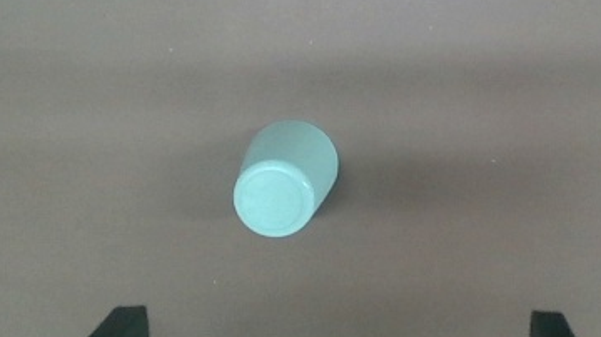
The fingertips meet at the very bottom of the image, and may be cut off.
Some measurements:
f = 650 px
the light blue cup located at [289, 171] fingertip range (cm):
27.9
